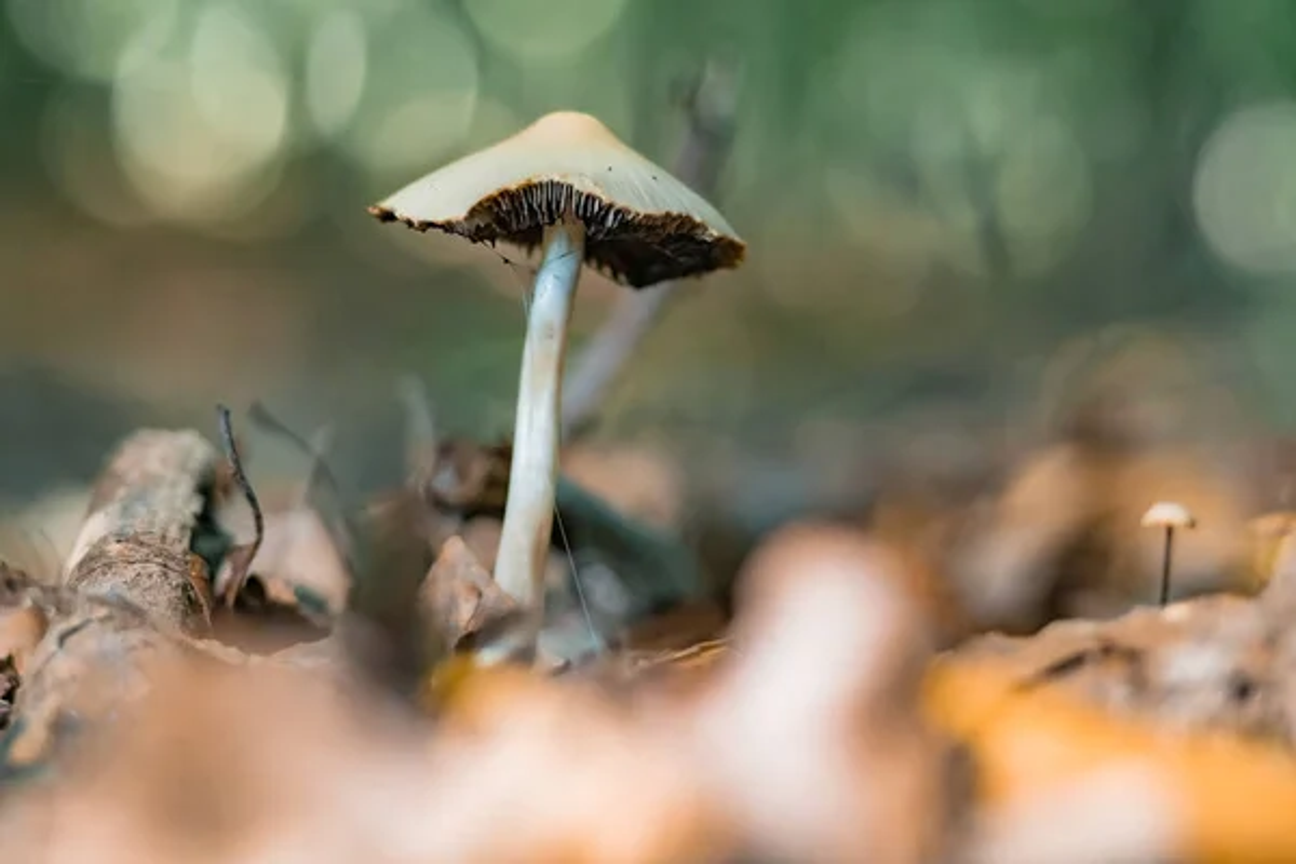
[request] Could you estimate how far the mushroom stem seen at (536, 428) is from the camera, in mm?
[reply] roughly 209 mm
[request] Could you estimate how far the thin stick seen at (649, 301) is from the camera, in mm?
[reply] roughly 287 mm
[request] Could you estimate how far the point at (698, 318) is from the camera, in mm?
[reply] roughly 292 mm
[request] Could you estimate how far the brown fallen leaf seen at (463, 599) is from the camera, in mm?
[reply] roughly 168 mm
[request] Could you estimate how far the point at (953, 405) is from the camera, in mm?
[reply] roughly 289 mm
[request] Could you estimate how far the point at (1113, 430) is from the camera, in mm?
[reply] roughly 267 mm
